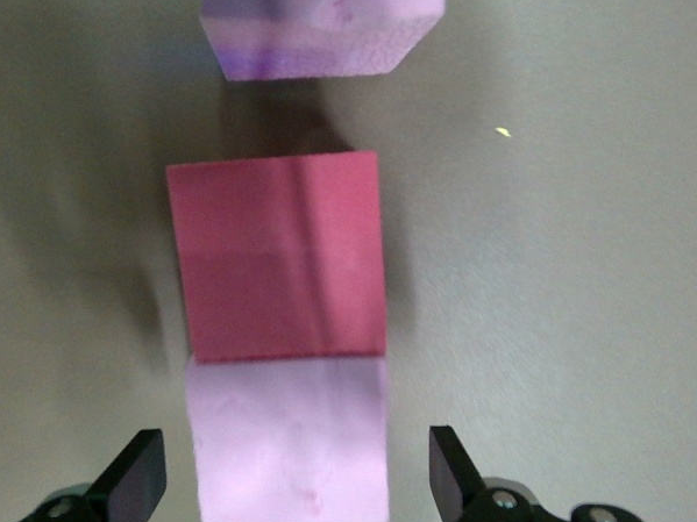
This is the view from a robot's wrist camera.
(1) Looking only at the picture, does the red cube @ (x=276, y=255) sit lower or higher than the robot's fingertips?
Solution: Higher
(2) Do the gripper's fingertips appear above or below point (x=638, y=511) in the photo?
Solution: Above
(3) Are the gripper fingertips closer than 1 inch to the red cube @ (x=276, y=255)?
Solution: No
